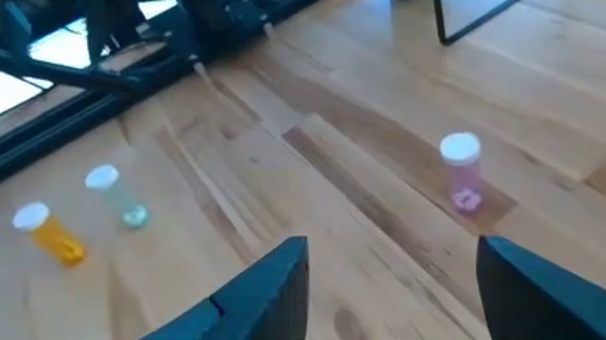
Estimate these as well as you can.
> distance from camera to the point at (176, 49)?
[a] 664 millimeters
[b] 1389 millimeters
[a]
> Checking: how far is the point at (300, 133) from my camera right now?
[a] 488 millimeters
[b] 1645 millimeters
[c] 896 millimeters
[a]
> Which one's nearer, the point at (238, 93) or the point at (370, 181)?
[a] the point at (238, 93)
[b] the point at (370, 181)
[b]
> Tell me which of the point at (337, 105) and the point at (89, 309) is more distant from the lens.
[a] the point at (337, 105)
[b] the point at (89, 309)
[a]
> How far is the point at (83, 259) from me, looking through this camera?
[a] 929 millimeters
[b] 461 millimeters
[b]
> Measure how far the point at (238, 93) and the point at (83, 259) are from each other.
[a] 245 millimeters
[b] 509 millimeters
[a]
